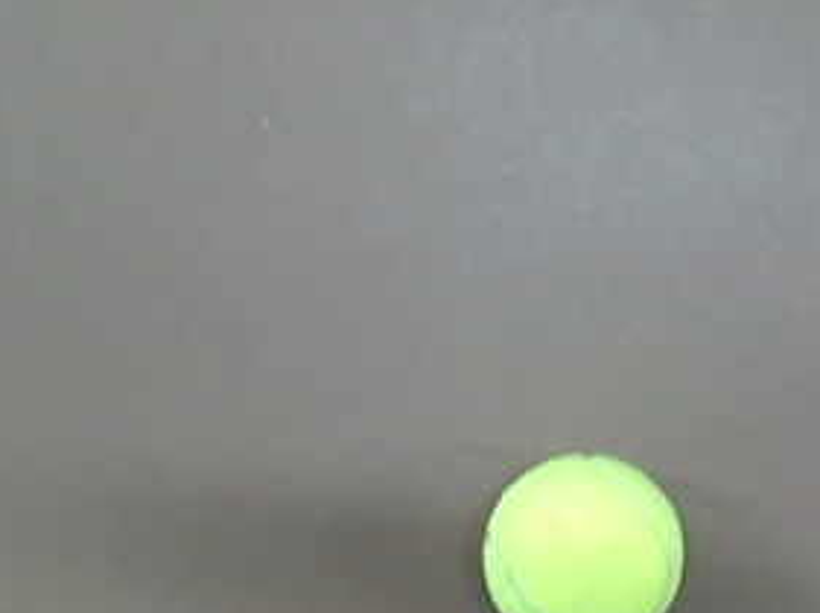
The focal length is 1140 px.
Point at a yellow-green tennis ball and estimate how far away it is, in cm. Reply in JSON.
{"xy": [585, 544], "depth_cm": 35.2}
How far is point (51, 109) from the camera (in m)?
0.394
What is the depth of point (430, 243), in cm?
39.6
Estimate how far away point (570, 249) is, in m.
0.396
